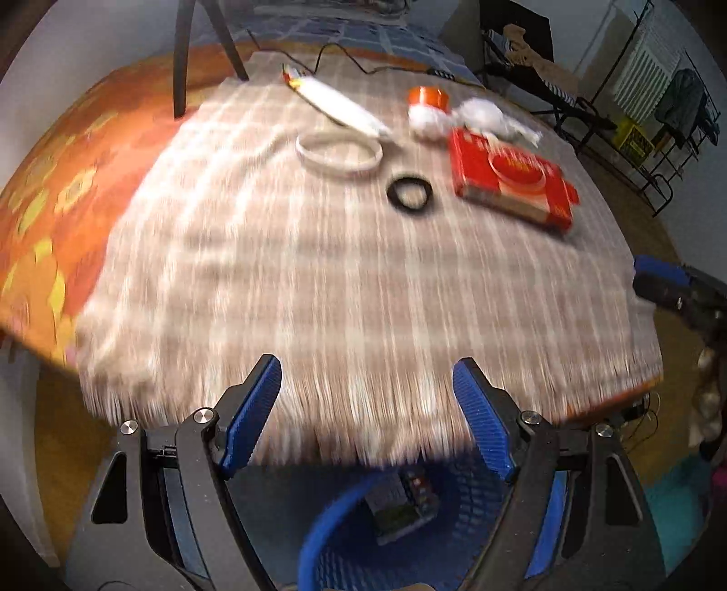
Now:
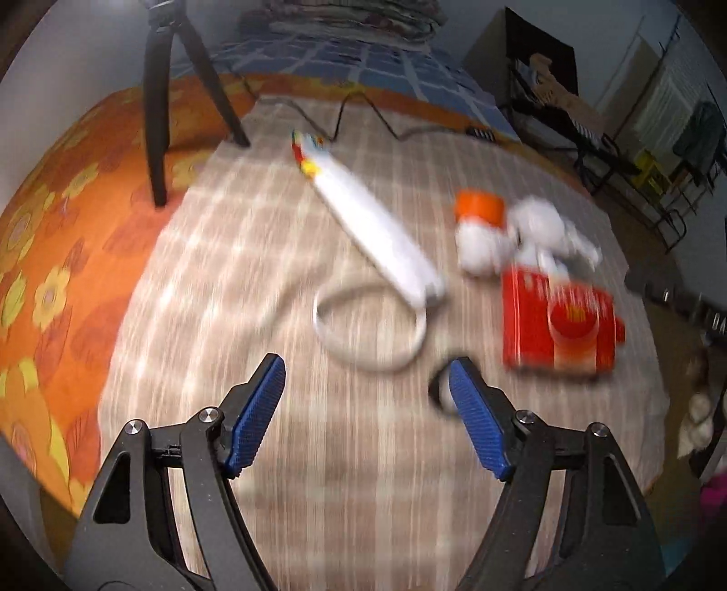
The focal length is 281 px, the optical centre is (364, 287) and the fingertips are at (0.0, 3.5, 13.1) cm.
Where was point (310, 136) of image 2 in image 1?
[296, 69]
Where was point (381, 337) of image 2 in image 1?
[348, 161]
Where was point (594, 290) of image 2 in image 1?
[537, 158]
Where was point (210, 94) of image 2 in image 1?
[222, 40]
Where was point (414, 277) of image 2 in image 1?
[370, 127]
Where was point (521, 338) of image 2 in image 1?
[464, 169]
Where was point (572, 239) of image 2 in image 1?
[513, 125]
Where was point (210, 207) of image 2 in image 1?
[220, 110]
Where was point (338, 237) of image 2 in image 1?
[317, 117]
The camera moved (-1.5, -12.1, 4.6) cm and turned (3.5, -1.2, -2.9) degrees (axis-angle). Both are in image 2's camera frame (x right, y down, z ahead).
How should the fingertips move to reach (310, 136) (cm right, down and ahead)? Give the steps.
Same point in image 1: (296, 69)
Lens distortion: too large to triangulate
Estimated depth: about 25.0 cm
Right of the camera: about -5.4 cm
Down from the camera: about -15.3 cm
Offset = (right, down, depth) - fingertips = (-5.4, -15.3, 25.0) - (0.0, 3.5, 13.1) = (-5.4, -18.8, 11.9) cm
Between the fingers? no
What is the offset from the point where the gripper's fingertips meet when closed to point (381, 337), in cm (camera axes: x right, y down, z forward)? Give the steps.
Same point in image 1: (348, 161)
Lens distortion: too large to triangulate
Estimated depth: about 17.5 cm
Right of the camera = (x - centre x) * depth / focal length = (381 - 364) * 17.5 / 281 = 1.1 cm
Down from the camera = (y - centre y) * depth / focal length = (337 - 287) * 17.5 / 281 = 3.1 cm
Offset = (right, down, depth) - fingertips = (1.1, 3.1, 17.5) - (0.0, 3.5, 13.1) = (1.1, -0.4, 4.4) cm
Between the fingers? no
